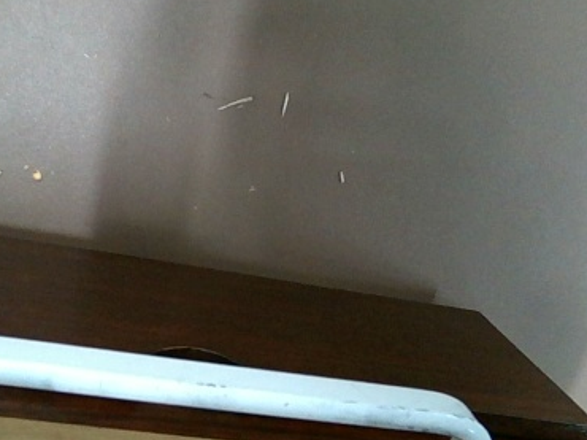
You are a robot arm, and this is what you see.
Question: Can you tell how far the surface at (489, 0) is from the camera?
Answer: About 31 centimeters from the camera.

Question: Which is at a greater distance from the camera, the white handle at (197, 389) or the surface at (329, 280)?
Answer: I think the surface at (329, 280).

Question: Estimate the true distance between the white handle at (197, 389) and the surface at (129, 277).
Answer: I get 13 centimeters.

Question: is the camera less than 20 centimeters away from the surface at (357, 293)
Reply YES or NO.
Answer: NO

